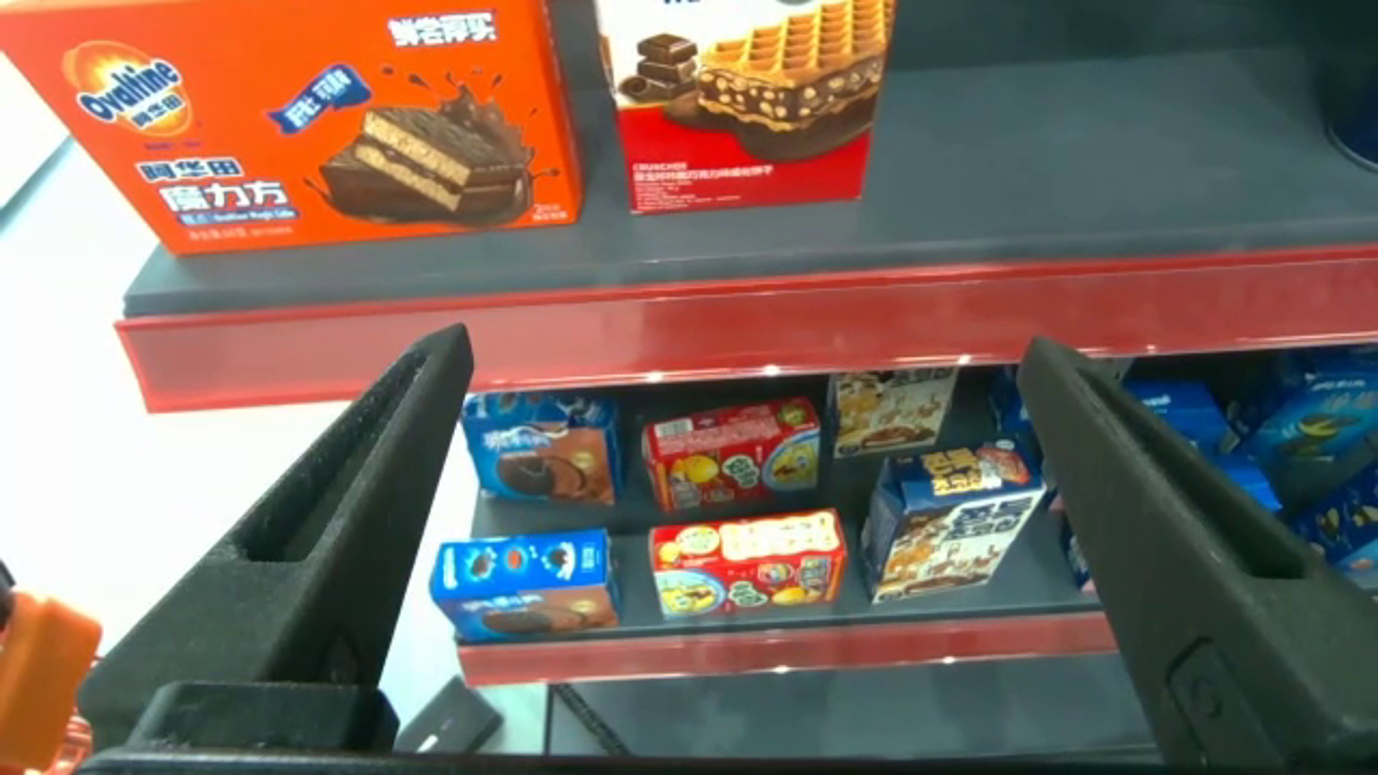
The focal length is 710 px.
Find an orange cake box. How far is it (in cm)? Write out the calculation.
Position in the image: (289, 121)
Edge pixels: (67, 127), (571, 127)
Size in pixels = 571 - 67 = 504 px
Actual size: about 16.7 cm
Depth = focal length * actual size / size in pixels = 710 * 16.7 / 504 = 23.5 cm
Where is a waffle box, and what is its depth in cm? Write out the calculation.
Position in the image: (743, 76)
Edge pixels: (616, 106), (875, 106)
Size in pixels = 875 - 616 = 259 px
Actual size: about 9.0 cm
Depth = focal length * actual size / size in pixels = 710 * 9.0 / 259 = 24.7 cm
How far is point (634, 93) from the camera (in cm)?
23.5
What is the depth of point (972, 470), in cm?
48.2
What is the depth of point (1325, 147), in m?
0.302
